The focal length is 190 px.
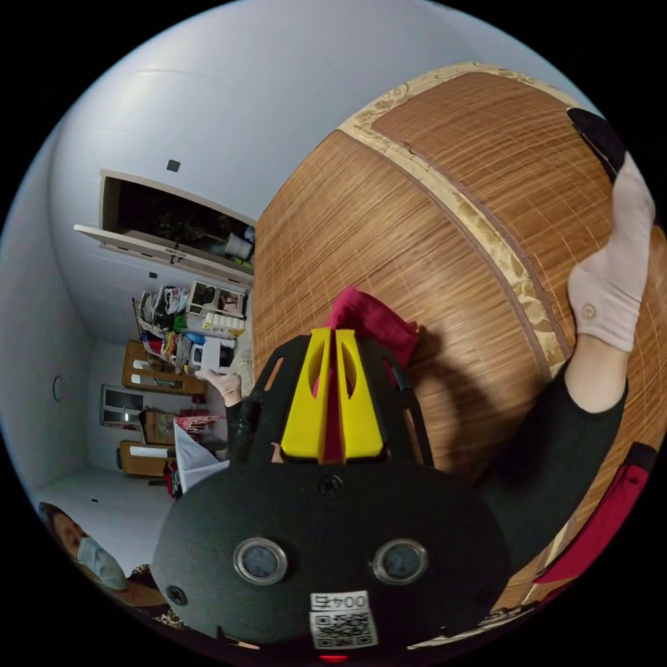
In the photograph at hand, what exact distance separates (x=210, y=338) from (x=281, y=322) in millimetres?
2804

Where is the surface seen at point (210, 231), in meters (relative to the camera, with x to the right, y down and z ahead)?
(-2.445, -2.192, 3.158)

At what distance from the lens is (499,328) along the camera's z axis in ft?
0.862

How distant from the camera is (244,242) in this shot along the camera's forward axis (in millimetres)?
3384

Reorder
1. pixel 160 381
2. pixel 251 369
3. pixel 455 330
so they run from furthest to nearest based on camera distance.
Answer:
pixel 160 381
pixel 251 369
pixel 455 330

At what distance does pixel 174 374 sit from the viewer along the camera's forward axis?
411.8 centimetres

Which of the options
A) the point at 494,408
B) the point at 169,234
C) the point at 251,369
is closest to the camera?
the point at 494,408

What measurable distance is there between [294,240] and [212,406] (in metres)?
4.504

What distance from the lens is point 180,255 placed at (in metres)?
1.543

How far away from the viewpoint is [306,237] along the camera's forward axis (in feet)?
2.501

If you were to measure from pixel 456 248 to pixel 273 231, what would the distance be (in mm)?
1065

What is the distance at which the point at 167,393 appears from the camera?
415.2 cm

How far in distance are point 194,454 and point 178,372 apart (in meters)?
3.415

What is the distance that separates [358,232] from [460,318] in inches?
15.79

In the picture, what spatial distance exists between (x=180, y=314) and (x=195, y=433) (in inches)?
79.96

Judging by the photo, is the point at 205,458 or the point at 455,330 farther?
the point at 205,458

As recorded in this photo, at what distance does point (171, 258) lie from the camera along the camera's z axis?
1518mm

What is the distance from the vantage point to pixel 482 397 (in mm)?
271

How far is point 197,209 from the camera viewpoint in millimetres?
2588

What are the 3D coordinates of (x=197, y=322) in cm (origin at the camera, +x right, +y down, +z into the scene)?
(-216.4, -28.2, 273.6)

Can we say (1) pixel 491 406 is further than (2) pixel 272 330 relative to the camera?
No

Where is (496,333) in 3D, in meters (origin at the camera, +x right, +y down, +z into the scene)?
(0.293, -0.011, 0.267)

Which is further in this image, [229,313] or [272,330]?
[229,313]
